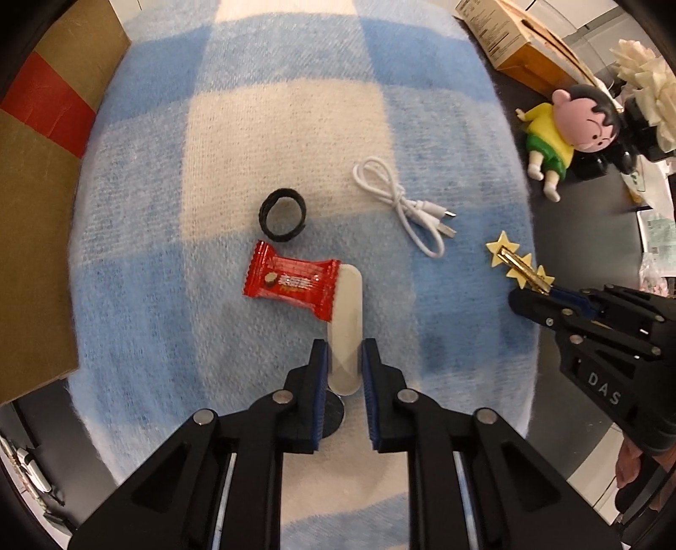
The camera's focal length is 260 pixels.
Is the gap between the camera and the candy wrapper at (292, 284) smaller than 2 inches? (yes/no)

No.

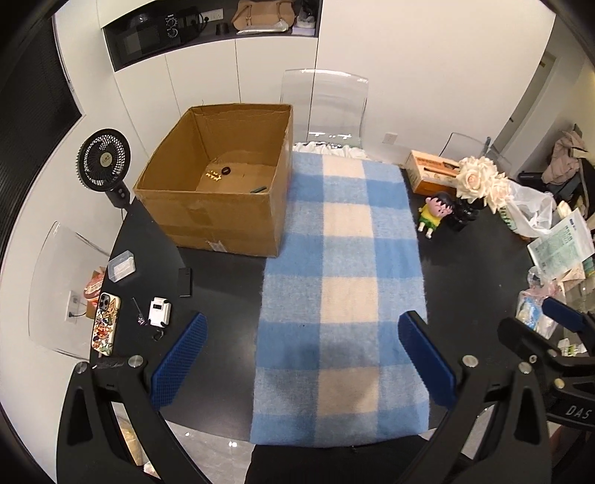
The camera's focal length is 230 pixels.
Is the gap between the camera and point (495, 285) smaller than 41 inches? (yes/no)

Yes.

